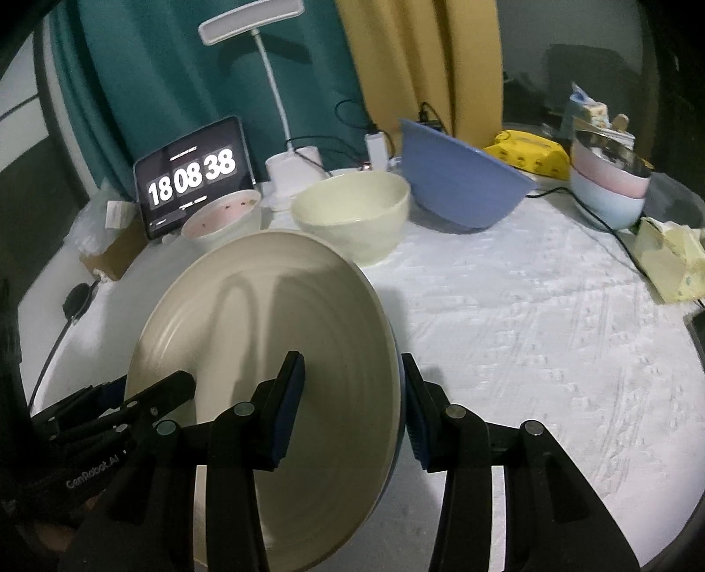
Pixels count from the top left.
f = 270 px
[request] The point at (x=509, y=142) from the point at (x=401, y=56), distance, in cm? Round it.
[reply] 21
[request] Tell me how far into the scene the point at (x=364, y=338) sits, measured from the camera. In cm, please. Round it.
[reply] 12
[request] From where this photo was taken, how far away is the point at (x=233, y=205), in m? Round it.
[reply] 0.37
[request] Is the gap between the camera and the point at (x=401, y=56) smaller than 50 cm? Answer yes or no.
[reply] yes
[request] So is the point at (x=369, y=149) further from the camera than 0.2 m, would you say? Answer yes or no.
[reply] yes
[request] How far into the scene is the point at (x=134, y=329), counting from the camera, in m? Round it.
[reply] 0.27
